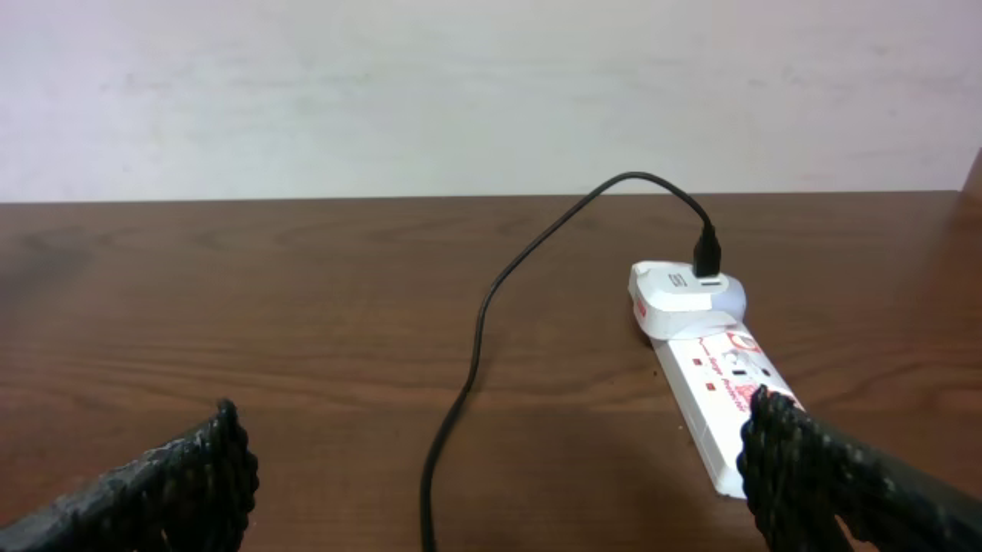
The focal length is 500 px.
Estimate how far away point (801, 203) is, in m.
0.580
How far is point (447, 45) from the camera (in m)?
0.530
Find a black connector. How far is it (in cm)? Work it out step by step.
Location: (708, 253)
Edges: (707, 226), (707, 276)
Size in the image = 276 - 226 = 50 px
Real size ~ 3.5 cm
Distance from the camera = focal length * real size / size in the image = 500 * 3.5 / 50 = 35.0 cm
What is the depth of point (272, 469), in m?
0.285
